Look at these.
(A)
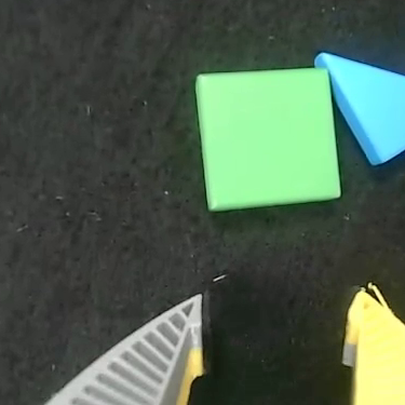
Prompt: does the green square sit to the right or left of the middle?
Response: right

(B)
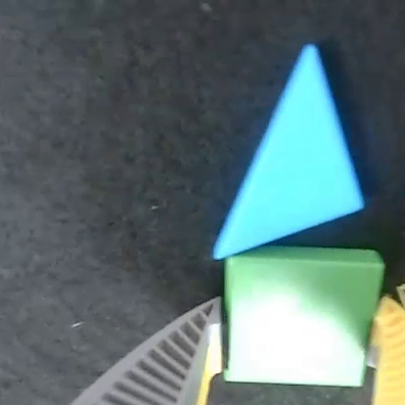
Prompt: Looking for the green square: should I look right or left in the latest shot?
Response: right

